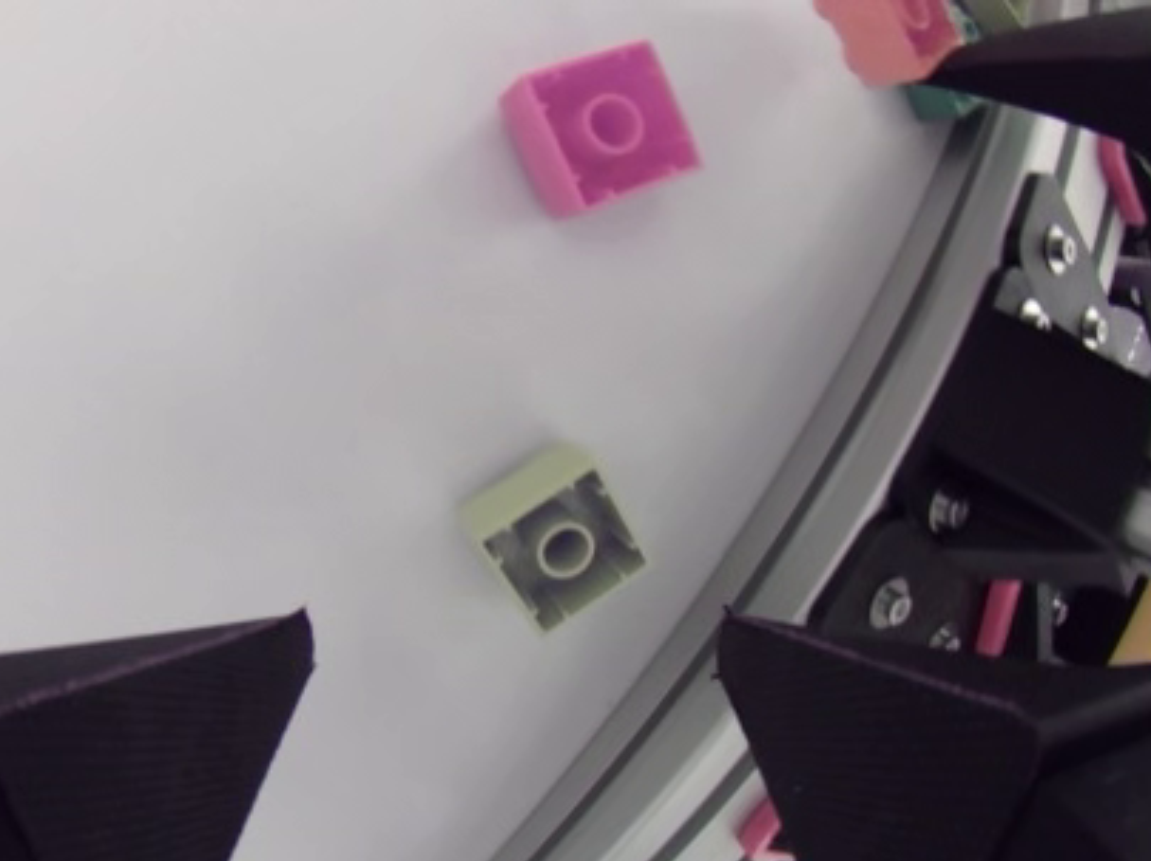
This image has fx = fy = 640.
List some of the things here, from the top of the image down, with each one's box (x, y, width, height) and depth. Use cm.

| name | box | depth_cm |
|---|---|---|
| pink toy block | [813, 0, 148, 85] | 10.8 |
| teal toy block | [904, 0, 108, 122] | 14.9 |
| pink toy block | [500, 43, 199, 173] | 11.7 |
| light green toy block | [460, 443, 185, 188] | 14.0 |

